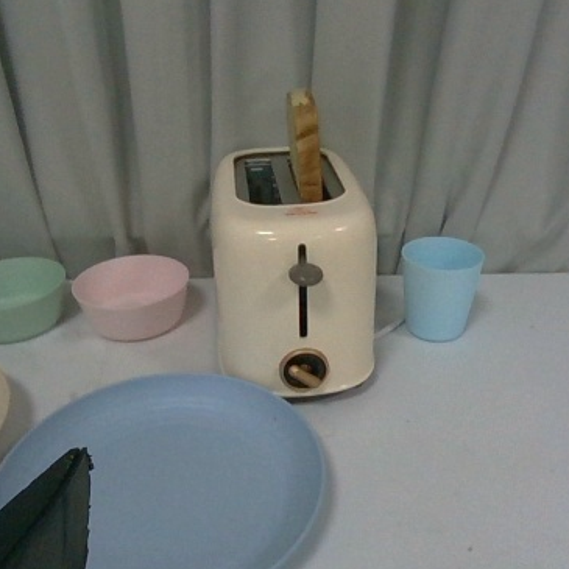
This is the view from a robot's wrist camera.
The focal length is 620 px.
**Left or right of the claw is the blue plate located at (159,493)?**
left

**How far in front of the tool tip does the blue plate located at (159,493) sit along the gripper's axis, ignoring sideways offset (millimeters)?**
239

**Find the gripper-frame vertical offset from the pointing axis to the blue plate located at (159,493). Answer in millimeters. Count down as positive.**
259

